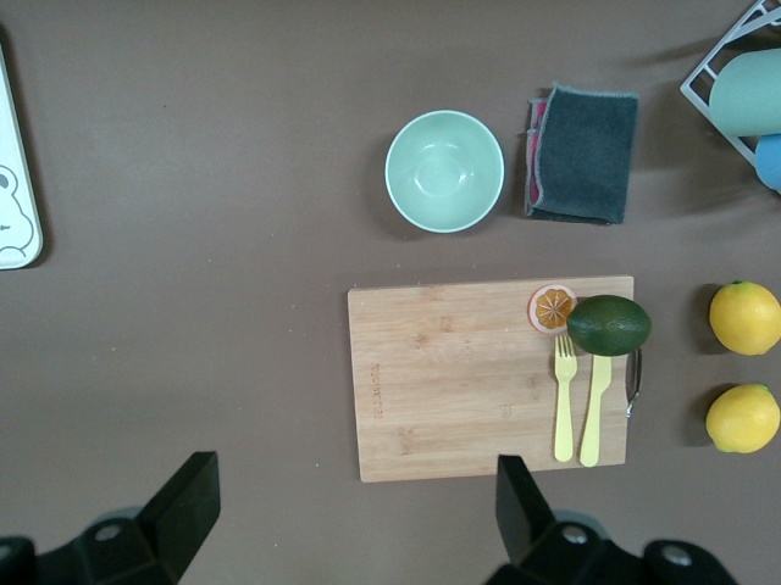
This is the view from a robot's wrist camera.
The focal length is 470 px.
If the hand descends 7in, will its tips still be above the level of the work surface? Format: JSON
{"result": true}

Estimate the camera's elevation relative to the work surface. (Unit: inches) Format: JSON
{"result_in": 21.2}

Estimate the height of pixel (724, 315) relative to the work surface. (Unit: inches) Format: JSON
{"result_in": 1.4}

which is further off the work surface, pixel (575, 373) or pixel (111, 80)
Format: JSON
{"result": "pixel (575, 373)"}

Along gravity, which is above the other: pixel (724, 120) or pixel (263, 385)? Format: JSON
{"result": "pixel (724, 120)"}

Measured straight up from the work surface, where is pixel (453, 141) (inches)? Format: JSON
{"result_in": 0.9}

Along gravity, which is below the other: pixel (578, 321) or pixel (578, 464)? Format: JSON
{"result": "pixel (578, 464)"}

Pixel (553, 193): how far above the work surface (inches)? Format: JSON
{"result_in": 1.5}

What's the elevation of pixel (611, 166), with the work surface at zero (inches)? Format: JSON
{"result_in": 0.8}

